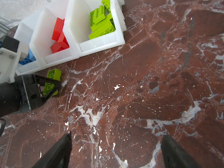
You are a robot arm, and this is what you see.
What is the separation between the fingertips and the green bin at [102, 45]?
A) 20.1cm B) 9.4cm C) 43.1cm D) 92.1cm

A

